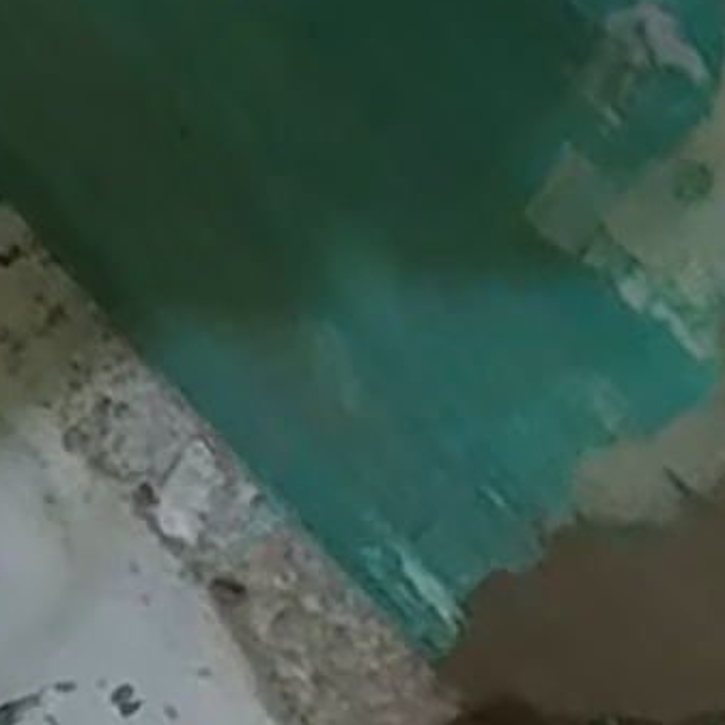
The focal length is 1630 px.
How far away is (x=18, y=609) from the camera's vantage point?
1.749 feet

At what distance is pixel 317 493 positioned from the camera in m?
0.519

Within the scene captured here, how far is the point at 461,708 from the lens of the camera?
54.7 centimetres

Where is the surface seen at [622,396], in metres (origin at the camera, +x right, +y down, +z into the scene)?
(0.052, 0.007, 0.337)

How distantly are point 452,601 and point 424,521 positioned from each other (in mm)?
39

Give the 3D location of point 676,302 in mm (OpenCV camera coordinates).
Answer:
(56, -11, 301)

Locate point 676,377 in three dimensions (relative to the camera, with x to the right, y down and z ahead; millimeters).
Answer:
(59, 3, 317)

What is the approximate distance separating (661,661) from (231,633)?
18.1 cm

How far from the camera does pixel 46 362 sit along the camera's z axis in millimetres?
571

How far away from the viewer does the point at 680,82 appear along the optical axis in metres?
0.264

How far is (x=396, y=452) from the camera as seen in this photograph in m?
0.457

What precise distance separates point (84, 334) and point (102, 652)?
11.6 cm

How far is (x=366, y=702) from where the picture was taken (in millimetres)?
546

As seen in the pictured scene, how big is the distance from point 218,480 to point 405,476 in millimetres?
115

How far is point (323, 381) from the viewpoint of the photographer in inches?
18.27

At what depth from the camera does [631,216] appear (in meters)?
0.294
